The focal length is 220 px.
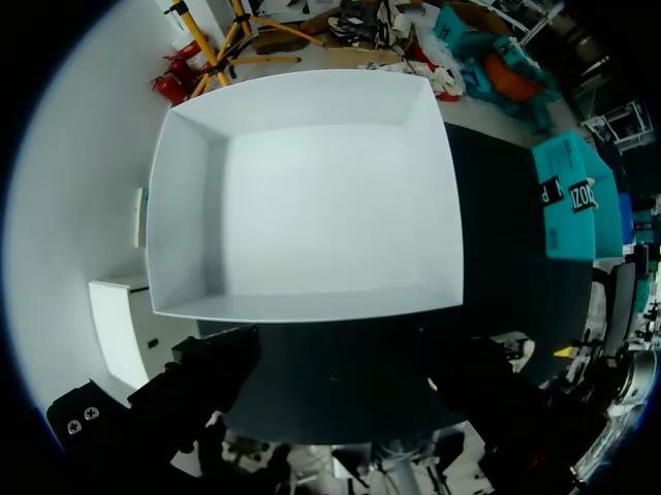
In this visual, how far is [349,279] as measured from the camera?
34.4 cm

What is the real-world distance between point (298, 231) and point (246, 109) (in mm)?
219

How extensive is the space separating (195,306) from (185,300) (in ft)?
0.161

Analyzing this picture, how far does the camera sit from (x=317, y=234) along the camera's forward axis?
34.3cm

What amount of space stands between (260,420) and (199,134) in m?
0.585

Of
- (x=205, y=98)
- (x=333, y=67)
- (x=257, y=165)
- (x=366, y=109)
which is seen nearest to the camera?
(x=205, y=98)

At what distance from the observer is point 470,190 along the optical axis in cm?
34.6

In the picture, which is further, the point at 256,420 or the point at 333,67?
the point at 333,67

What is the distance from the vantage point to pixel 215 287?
0.342 meters

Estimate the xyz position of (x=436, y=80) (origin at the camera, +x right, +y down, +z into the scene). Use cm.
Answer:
(65.1, -112.1, 97.5)

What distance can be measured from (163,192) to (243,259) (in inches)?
6.82

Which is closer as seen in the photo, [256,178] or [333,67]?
[256,178]

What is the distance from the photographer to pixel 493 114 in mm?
1114

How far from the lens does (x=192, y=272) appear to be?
0.304 m

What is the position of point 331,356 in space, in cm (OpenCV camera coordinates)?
(-0.9, 17.7, 34.6)

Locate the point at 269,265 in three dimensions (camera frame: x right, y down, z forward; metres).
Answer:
(-0.109, 0.020, 0.343)

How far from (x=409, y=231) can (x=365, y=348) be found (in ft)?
0.689

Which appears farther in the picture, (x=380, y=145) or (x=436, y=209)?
(x=380, y=145)

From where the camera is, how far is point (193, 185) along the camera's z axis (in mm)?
302

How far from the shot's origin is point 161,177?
0.716 ft

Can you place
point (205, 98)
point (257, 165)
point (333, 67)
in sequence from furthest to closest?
point (333, 67), point (257, 165), point (205, 98)

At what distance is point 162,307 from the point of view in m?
0.218

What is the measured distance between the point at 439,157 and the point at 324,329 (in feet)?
1.004
